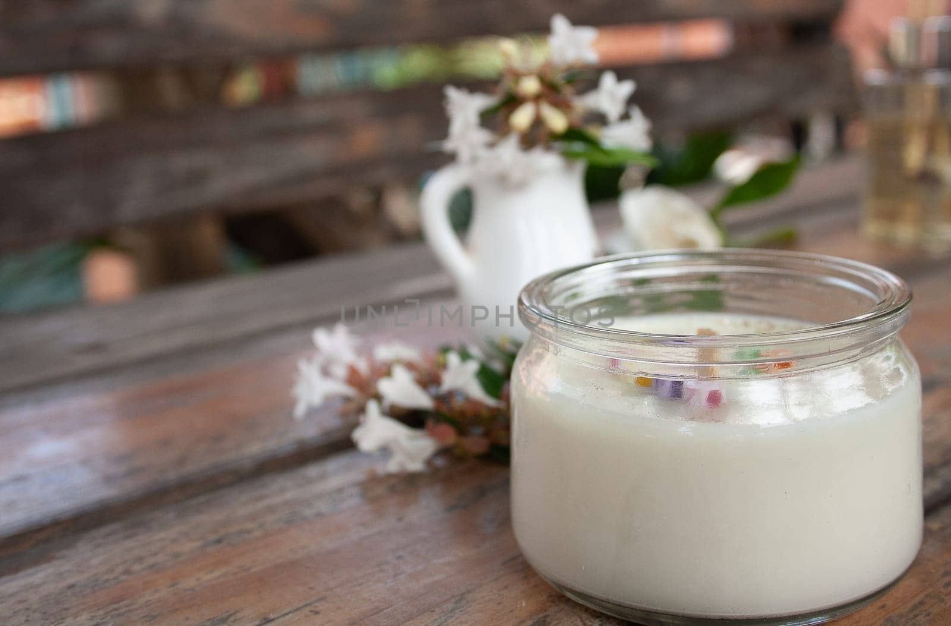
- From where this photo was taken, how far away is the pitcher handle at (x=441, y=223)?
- 0.448 m.
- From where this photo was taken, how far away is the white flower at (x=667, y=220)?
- 0.463 m.
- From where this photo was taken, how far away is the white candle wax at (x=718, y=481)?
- 0.311 m.
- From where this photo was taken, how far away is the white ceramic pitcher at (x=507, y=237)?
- 0.434 m.
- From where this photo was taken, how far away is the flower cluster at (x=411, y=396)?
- 0.396 m.
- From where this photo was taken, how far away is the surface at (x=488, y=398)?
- 0.390 m.
